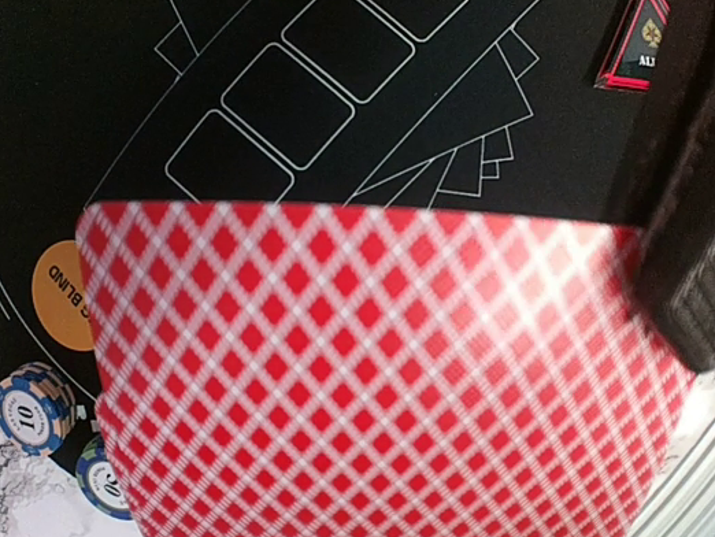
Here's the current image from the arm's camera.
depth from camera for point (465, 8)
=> 16.8 cm
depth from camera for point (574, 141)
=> 17.9 cm
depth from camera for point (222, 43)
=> 16.7 cm
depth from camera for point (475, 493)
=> 4.4 cm
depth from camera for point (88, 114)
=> 16.8 cm
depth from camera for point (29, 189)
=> 17.2 cm
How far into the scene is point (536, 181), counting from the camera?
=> 18.1 cm
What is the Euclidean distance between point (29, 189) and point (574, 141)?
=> 24.2 cm
